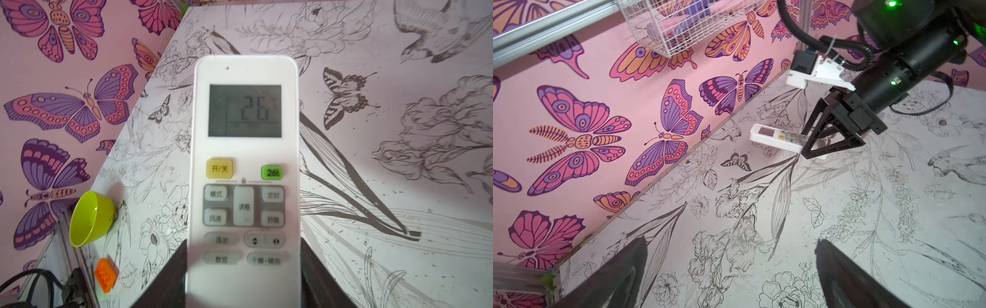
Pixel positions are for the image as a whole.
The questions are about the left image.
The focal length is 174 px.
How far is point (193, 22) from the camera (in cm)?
49.5
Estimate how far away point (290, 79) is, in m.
0.089
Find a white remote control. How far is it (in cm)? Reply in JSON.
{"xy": [244, 149], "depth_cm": 8.5}
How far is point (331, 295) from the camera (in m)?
0.059
